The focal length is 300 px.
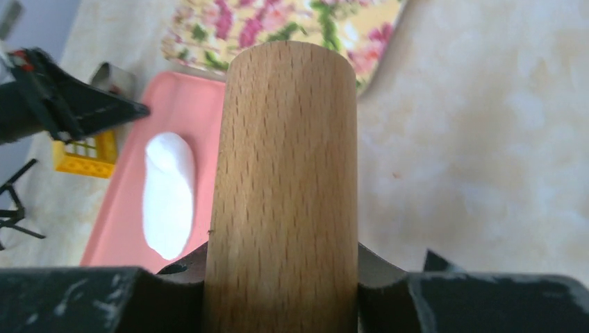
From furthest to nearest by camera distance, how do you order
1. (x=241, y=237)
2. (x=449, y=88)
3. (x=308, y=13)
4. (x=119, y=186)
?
(x=119, y=186)
(x=308, y=13)
(x=449, y=88)
(x=241, y=237)

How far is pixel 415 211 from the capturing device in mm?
192

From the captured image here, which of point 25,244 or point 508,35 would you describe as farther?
point 25,244

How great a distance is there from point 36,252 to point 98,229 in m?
0.22

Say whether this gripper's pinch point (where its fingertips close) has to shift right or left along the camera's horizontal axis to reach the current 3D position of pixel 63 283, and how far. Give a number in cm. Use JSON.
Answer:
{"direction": "left", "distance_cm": 2.1}

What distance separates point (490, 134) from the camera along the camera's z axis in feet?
0.58

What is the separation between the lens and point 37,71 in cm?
29.8

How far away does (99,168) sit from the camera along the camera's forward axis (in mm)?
401

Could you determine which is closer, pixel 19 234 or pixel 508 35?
pixel 508 35

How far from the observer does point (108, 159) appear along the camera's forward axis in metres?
0.41

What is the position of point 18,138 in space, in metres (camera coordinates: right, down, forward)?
(-0.293, -0.032, 0.315)

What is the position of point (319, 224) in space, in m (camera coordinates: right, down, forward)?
(0.005, 0.012, 0.064)

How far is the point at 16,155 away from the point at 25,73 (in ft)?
1.63

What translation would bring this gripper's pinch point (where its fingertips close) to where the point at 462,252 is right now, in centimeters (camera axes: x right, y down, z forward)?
(10.2, 2.9, 2.5)

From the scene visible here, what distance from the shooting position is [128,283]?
0.106 ft

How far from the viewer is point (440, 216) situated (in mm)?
184

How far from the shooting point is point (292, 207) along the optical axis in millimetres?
63

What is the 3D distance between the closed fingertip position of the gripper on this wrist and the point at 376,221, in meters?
0.08

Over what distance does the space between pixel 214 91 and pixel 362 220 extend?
212 mm

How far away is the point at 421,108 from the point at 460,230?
8.3 cm

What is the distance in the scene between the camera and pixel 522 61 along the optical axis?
17.7 cm

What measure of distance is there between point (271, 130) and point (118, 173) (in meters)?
0.40

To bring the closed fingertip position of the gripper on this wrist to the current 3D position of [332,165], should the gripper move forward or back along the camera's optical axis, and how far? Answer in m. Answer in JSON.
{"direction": "back", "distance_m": 0.080}

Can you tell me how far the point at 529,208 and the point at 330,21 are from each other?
7.90 inches

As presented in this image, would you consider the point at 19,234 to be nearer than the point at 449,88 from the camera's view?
No

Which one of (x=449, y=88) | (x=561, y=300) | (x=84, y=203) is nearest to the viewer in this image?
(x=561, y=300)

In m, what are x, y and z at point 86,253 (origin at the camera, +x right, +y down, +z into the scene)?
(-0.269, 0.110, 0.384)
